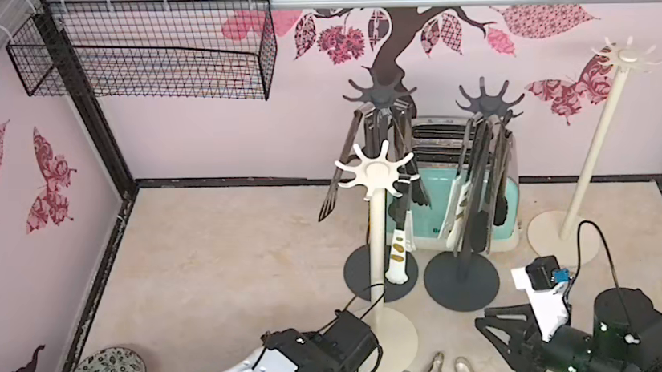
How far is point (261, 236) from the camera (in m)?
1.145
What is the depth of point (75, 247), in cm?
106.5
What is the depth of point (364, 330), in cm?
70.6
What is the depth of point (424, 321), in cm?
101.8
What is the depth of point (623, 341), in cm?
58.3
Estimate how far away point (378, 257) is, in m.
0.799
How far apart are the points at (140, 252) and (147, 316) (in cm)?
14.8
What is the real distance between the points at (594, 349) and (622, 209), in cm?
66.0
